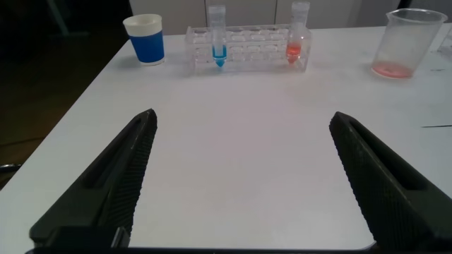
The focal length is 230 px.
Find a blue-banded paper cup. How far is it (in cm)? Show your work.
Location: (143, 25)
Edges: (141, 15), (145, 65)
Size in the image = √((145 − 141)² + (65 − 15)²) = 50 px
Real size ≈ 10.5 cm
Depth = focal length × real size ÷ size in the image = 230 × 10.5 ÷ 50 = 48.3 cm
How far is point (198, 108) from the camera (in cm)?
38.0
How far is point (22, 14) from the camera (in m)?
2.531
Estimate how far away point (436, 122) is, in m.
0.332
